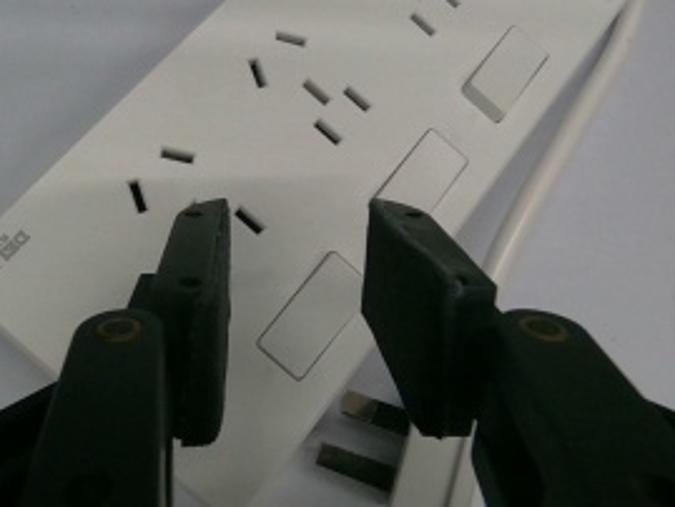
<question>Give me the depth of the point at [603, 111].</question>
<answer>Estimated at 7.9 in.</answer>
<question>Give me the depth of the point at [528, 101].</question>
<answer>Estimated at 6.3 in.</answer>
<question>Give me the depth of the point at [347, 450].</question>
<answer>Estimated at 6.0 in.</answer>
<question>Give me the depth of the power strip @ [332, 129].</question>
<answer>Estimated at 5.5 in.</answer>
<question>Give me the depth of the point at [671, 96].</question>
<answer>Estimated at 8.3 in.</answer>
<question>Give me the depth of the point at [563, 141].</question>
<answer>Estimated at 6.7 in.</answer>
